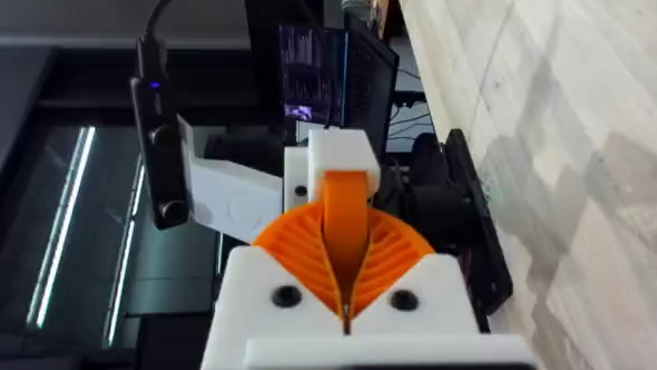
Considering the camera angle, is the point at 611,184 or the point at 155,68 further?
the point at 155,68

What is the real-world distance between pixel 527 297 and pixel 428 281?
25.0 centimetres

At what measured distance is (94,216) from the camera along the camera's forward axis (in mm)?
2913

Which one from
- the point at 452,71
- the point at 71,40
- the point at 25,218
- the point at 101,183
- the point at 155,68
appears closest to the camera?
the point at 155,68

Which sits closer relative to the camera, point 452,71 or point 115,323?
point 452,71

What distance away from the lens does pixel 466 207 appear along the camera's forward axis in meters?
0.40

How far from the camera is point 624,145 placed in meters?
0.23

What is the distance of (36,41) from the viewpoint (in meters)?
3.29

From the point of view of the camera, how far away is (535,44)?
1.030 feet

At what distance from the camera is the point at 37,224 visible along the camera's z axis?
2.72 metres

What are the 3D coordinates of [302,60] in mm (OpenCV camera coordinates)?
(-72, -346, 1136)

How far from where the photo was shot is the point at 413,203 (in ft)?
1.31

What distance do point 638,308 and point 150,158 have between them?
33.1 centimetres

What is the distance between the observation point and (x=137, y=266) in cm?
279.0

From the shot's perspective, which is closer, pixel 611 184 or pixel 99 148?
pixel 611 184

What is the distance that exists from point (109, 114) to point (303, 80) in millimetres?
2602

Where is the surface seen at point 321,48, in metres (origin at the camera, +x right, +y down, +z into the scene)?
(-0.019, -0.368, 1.099)

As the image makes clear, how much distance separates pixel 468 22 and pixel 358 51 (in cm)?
62.0

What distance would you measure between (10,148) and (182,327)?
1907 millimetres

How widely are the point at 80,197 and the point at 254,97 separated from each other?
1.48m

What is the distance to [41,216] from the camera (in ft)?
9.05

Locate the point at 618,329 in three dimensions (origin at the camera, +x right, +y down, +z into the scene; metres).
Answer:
(0.168, 0.084, 0.233)

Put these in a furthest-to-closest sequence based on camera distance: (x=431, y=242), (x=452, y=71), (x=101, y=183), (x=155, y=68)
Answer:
(x=101, y=183), (x=452, y=71), (x=431, y=242), (x=155, y=68)
